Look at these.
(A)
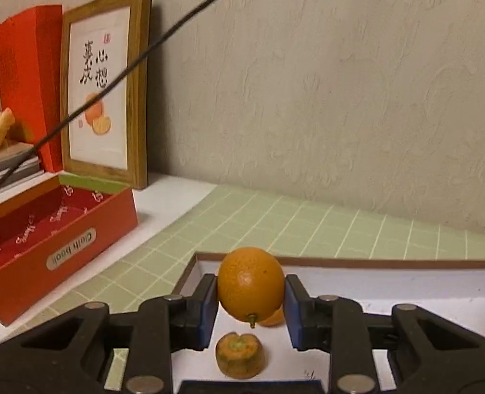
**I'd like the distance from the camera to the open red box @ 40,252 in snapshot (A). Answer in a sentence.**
Relative to the camera, the open red box @ 40,252 in snapshot (A) sits at a depth of 33cm.

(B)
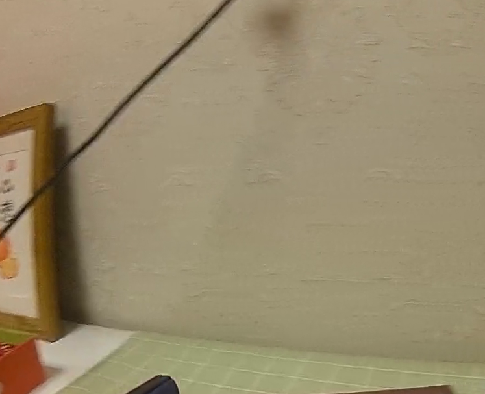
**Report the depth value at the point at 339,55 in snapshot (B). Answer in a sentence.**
Looking through the camera, the point at 339,55 in snapshot (B) is about 52cm away.

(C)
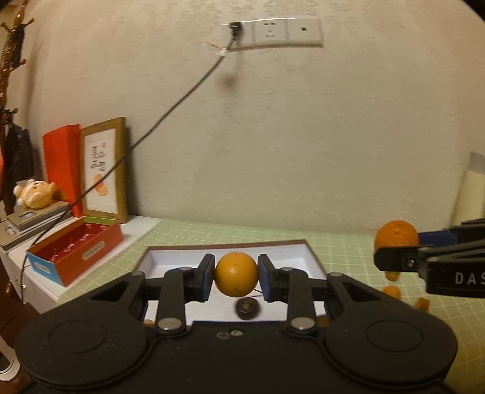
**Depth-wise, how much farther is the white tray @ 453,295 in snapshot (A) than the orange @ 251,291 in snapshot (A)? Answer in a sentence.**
The depth gap between the orange @ 251,291 in snapshot (A) and the farther white tray @ 453,295 in snapshot (A) is 16cm.

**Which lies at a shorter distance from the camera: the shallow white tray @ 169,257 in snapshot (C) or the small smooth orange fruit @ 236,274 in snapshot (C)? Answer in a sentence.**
Of the shallow white tray @ 169,257 in snapshot (C) and the small smooth orange fruit @ 236,274 in snapshot (C), the lower depth value goes to the small smooth orange fruit.

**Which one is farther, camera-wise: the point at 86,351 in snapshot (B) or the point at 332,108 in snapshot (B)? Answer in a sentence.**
Out of the point at 86,351 in snapshot (B) and the point at 332,108 in snapshot (B), the one further from the camera is the point at 86,351 in snapshot (B).

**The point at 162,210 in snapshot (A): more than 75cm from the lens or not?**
No

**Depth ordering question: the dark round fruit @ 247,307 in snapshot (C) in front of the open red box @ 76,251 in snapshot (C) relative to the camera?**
Yes

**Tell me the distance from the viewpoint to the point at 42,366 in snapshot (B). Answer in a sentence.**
Relative to the camera, the point at 42,366 in snapshot (B) sits at a depth of 54cm.

